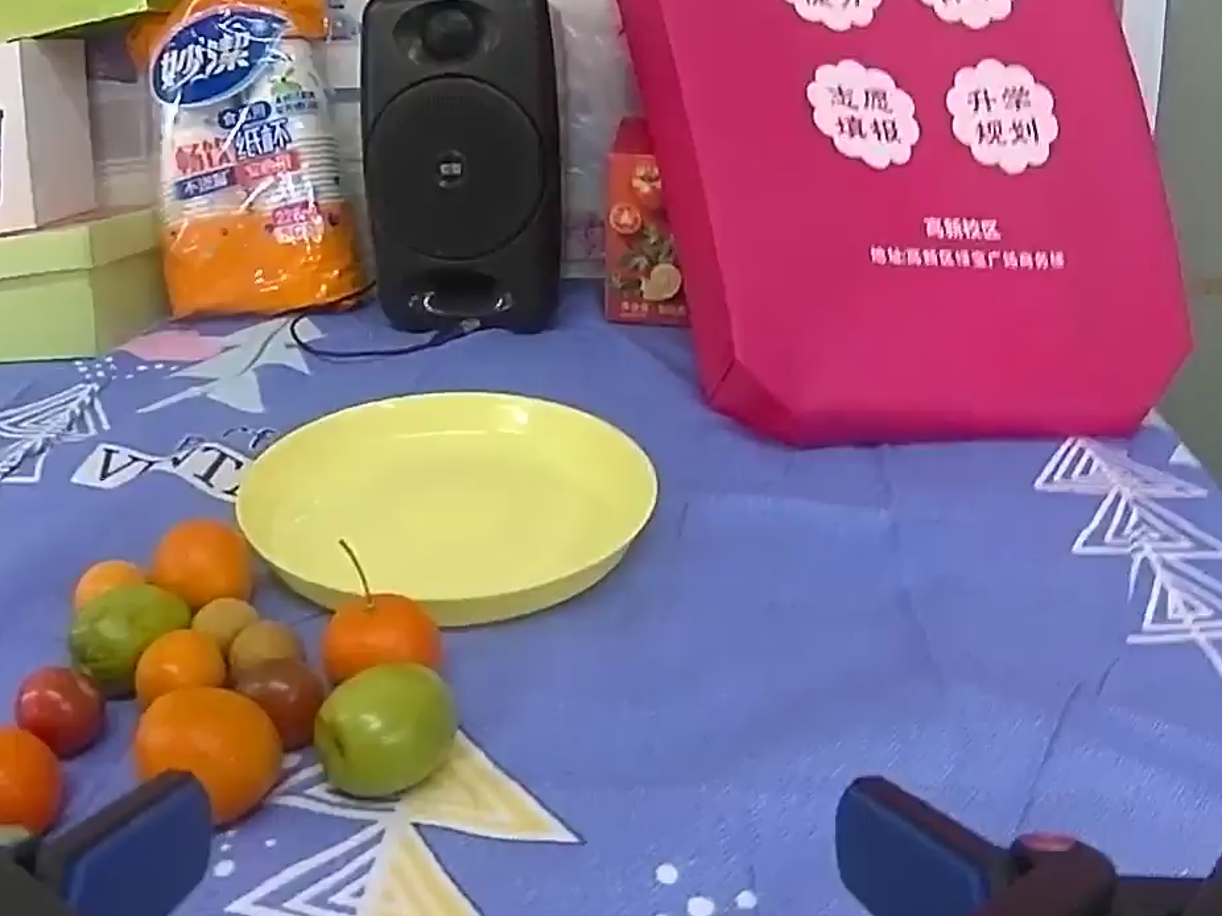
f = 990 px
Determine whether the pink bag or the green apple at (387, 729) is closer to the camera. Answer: The green apple
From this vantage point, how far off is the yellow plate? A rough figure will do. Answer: 46 centimeters
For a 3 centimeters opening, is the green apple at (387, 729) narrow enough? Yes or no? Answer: No
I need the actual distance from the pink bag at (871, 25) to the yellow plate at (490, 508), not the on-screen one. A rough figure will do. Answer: 38 centimeters
